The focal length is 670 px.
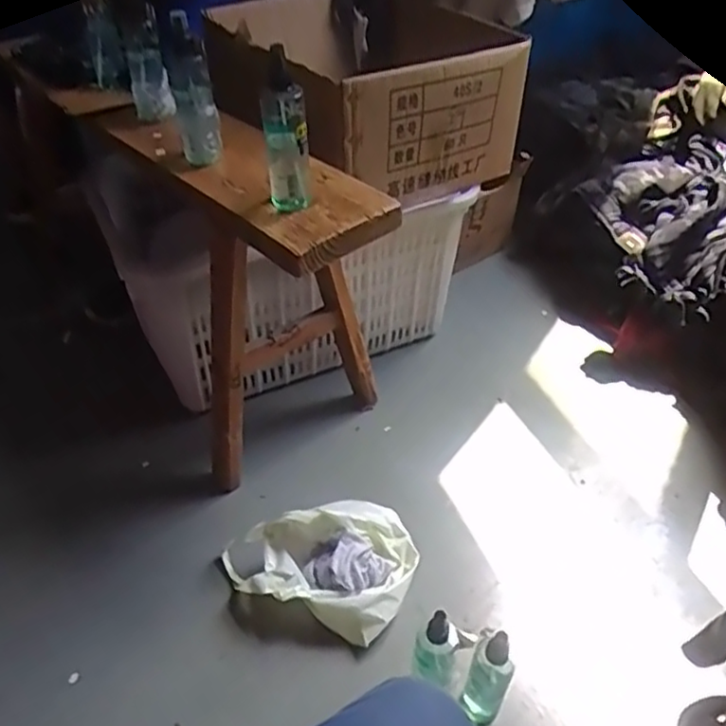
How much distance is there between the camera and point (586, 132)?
1.51 meters

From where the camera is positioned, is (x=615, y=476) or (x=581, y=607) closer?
(x=581, y=607)

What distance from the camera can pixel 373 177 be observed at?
1.07 metres

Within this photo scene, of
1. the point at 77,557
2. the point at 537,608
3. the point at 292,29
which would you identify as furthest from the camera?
the point at 292,29

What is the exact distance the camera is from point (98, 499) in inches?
46.73

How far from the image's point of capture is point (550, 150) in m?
1.73

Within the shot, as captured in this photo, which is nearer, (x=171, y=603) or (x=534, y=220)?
(x=171, y=603)

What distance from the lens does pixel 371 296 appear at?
125.3cm

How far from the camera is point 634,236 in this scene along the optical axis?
4.601 ft

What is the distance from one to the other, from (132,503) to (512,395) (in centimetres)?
73.0

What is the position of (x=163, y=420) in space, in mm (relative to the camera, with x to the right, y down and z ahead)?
(-378, 109, 1266)

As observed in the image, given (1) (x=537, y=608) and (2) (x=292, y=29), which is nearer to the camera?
(1) (x=537, y=608)

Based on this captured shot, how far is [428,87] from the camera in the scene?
3.325 feet

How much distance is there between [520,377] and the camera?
1.34 metres

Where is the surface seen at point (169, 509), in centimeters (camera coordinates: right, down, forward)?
(-33.2, 25.1, 114.5)

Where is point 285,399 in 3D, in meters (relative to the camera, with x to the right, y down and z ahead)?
(-0.152, 0.072, 1.317)

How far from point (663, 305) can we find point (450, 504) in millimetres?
588

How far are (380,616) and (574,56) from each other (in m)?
1.37

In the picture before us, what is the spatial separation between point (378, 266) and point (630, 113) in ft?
2.39

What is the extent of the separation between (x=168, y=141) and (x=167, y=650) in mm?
762

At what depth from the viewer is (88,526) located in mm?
1145

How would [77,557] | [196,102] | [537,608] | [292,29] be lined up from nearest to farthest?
1. [196,102]
2. [537,608]
3. [77,557]
4. [292,29]

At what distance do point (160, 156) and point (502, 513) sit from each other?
0.78 meters
